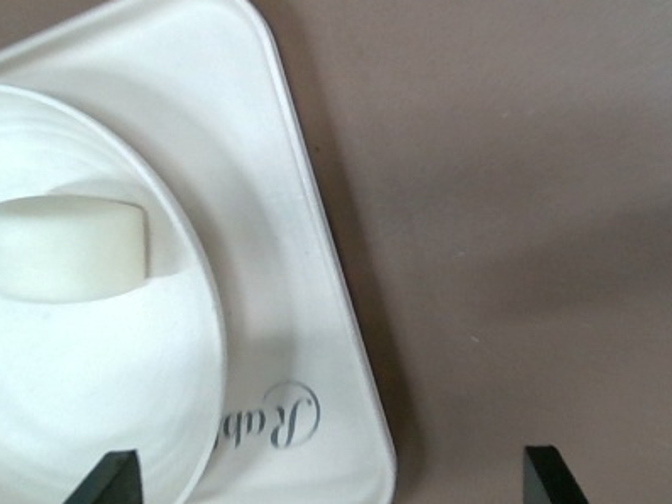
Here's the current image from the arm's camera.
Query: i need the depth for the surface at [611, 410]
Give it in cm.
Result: ~22.7 cm
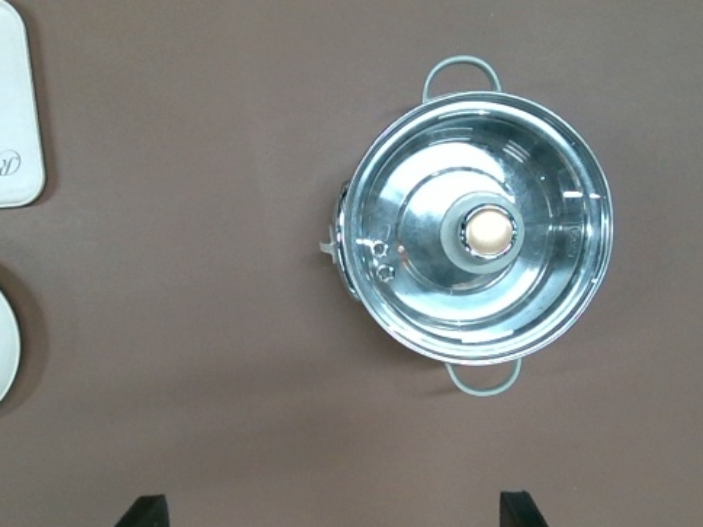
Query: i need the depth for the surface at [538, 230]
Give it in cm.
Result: ~55.5 cm
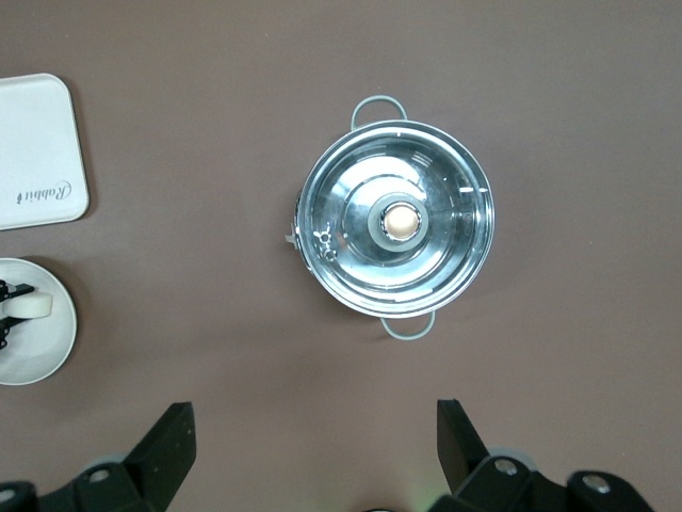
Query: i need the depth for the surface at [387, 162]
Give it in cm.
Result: ~57.3 cm
